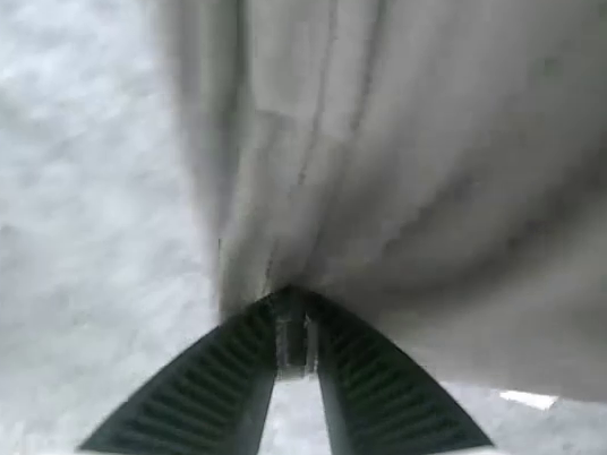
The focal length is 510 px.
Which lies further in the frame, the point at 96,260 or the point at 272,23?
the point at 96,260

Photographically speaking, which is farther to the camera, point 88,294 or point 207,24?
point 88,294

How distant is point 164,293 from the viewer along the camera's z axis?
0.152m

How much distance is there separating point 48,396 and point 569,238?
0.577 feet

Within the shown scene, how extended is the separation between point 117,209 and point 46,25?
46mm

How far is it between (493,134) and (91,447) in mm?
96

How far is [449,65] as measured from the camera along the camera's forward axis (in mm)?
102

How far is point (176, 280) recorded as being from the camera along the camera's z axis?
0.148m

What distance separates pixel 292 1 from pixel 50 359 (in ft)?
0.461

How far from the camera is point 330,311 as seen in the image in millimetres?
123

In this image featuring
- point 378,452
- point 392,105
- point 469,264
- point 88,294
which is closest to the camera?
point 378,452

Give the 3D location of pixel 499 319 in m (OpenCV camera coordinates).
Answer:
(0.054, 0.025, 0.137)

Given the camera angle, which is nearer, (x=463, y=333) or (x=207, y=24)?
(x=207, y=24)

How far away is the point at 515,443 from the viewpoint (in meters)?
0.183

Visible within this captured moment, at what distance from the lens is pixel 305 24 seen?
0.325 feet

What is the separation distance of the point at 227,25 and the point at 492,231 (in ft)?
0.253

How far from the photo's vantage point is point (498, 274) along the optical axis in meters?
0.129

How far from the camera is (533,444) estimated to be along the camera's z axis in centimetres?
18.3

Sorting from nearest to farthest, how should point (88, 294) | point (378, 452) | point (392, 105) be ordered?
point (378, 452) → point (392, 105) → point (88, 294)

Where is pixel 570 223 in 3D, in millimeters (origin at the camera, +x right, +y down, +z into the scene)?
(64, -1, 119)

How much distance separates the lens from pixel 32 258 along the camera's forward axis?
14.8cm

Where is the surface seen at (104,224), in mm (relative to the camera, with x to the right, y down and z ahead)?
(-52, -1, 139)

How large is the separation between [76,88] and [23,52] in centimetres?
1.2
